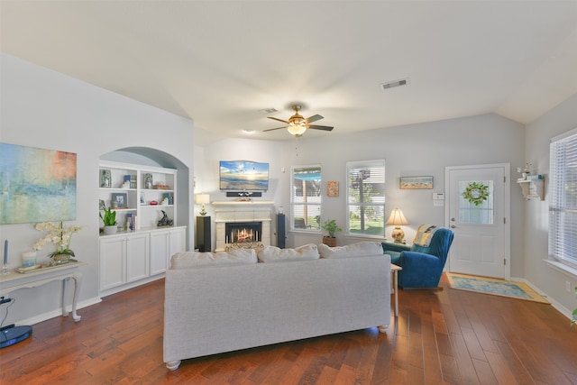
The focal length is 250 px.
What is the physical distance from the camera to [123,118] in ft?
11.8

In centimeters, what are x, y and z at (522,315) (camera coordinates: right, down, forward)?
(280, 147, 295)

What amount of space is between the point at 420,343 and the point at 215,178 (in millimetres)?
5153

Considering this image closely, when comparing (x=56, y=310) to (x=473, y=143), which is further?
(x=473, y=143)

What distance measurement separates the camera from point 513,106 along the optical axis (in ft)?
12.4

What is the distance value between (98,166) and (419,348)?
431cm

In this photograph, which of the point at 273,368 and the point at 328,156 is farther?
the point at 328,156

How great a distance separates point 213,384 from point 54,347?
5.55 ft

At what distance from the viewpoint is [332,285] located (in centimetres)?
237

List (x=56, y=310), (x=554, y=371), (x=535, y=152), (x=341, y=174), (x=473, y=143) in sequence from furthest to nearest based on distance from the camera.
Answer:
(x=341, y=174) > (x=473, y=143) > (x=535, y=152) > (x=56, y=310) > (x=554, y=371)

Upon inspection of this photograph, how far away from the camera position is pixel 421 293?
12.0 feet

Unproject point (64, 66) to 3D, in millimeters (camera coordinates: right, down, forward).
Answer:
(-2545, -1434, 2799)

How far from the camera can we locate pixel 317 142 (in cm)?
605

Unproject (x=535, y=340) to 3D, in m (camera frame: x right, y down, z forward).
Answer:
(2.44, 1.46, 2.43)

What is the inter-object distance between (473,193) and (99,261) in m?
6.08

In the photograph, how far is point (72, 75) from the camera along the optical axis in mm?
2998

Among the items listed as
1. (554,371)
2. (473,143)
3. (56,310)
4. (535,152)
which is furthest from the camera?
(473,143)

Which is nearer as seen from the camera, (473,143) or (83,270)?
(83,270)

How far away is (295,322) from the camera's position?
2291 millimetres

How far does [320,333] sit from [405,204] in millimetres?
3554

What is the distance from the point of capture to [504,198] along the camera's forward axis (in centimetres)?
425

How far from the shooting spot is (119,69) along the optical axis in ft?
9.41

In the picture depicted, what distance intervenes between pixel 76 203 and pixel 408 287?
4.72 m
